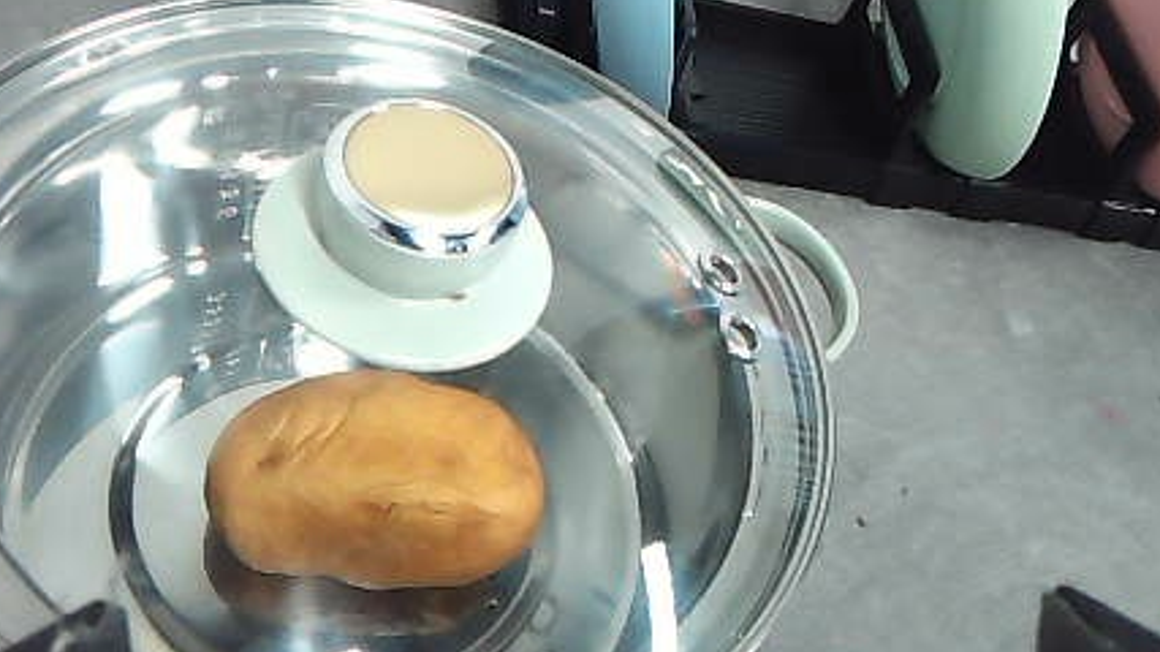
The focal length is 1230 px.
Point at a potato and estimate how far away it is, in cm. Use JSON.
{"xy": [368, 479], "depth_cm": 33.4}
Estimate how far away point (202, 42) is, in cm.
35.6
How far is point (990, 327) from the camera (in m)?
0.595
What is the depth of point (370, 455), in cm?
33.6
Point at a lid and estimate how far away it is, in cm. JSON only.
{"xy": [61, 324], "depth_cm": 35.0}
